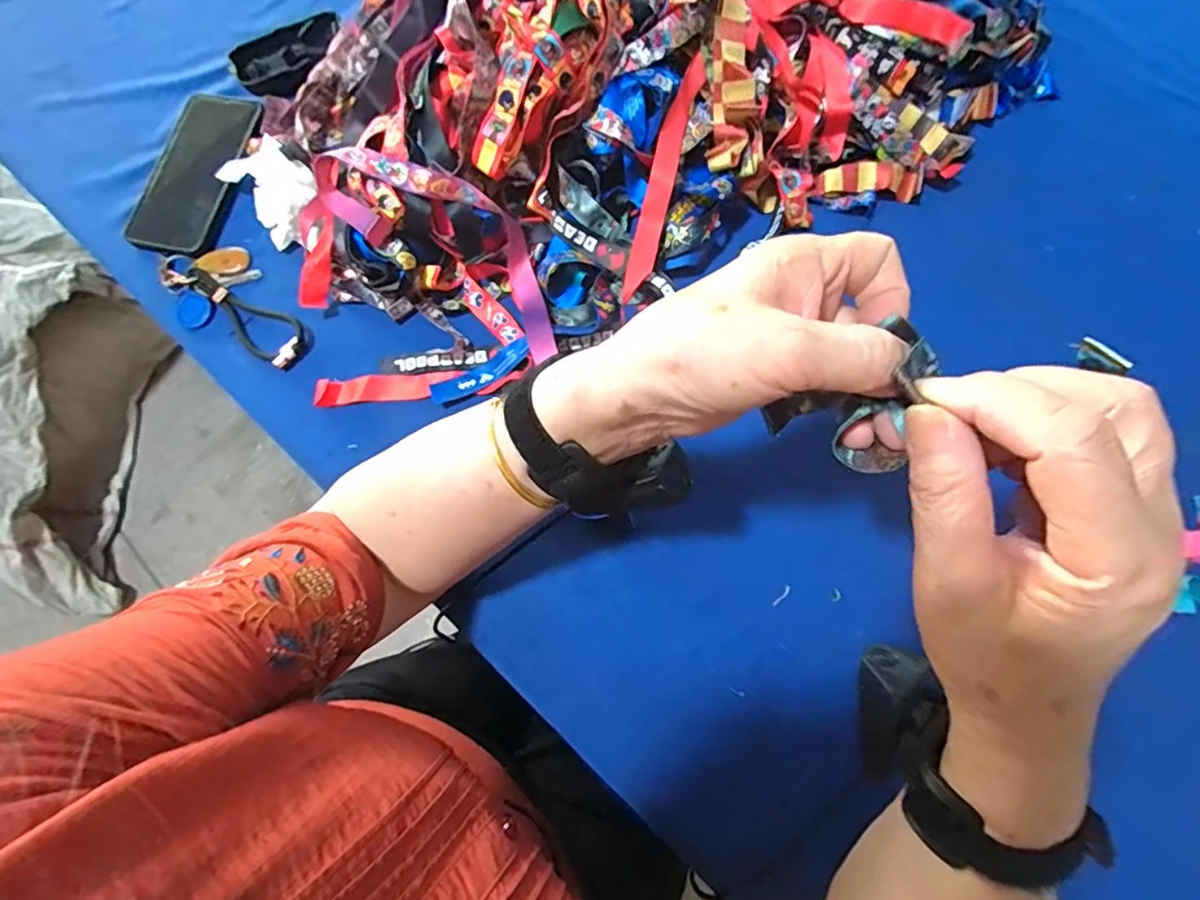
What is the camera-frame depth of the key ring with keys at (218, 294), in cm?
47.4
